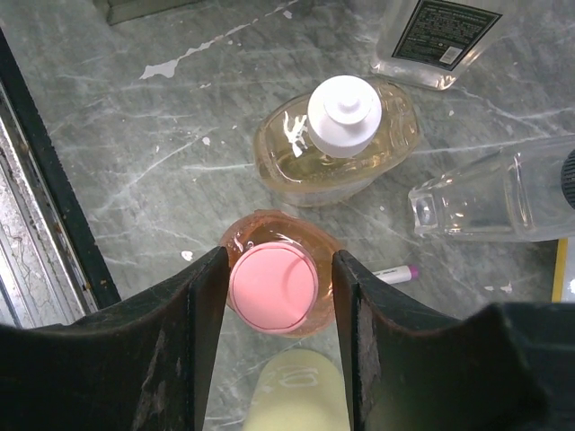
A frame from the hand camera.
**Question:** Let me know the depth of the white cap at (341,135).
**Answer:** About 5.5 inches.

**Question:** Tell me: the pink cap at (272,285) or the marker at (391,272), which is nearer the camera?
**Answer:** The pink cap.

**Question:** Taking 4 inches as the threshold, is the pale yellow-green bottle at (296,395) beyond it from the camera?
**Answer:** Yes

**Question:** What's the depth to the spot at (487,44)?
**Answer:** I'd estimate 9.4 inches.

**Question:** How much distance separates the camera from the spot at (61,135)?
**Answer:** Depth: 13.1 inches.

**Question:** If I'm looking through this camera, how far away is the spot at (293,55)?
**Answer:** 12.9 inches from the camera.

